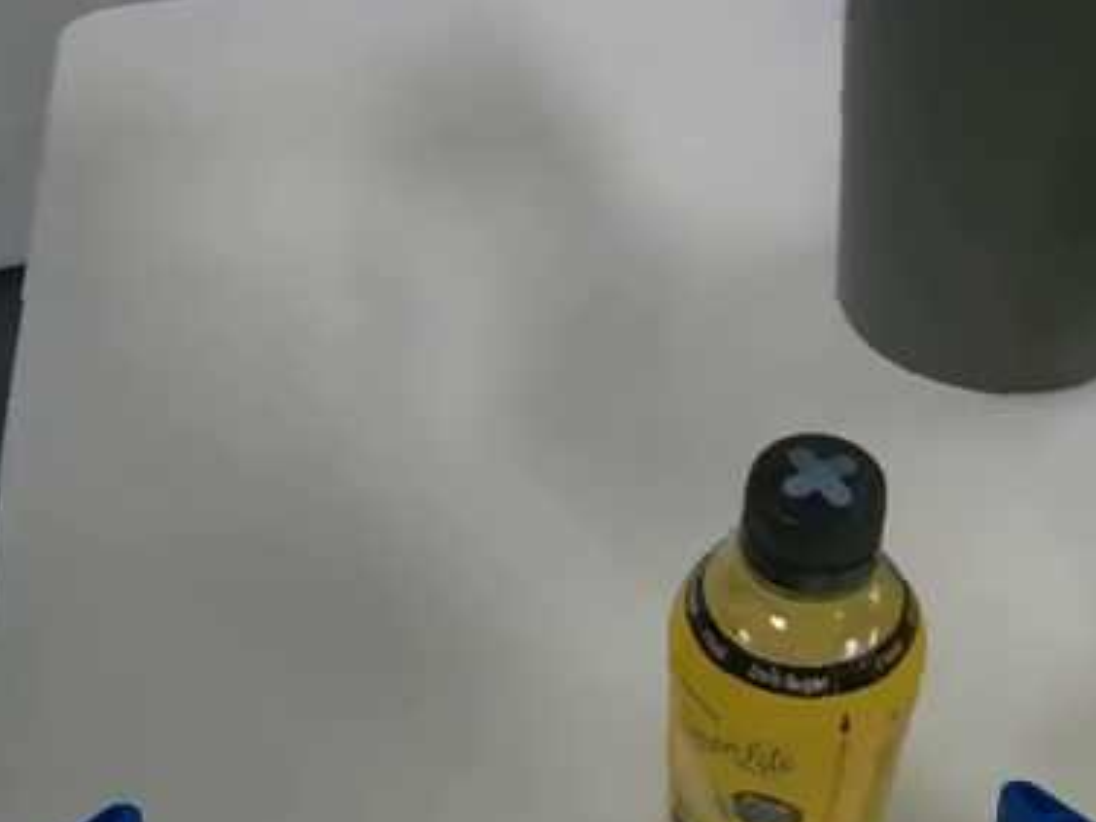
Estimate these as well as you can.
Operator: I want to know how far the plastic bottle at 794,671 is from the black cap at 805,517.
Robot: The distance is about 4.1 cm.
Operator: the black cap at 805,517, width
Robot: Maybe 3.0 cm.
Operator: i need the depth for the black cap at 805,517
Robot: Roughly 24.1 cm from the viewpoint.
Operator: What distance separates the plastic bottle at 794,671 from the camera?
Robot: 26.1 cm or so.
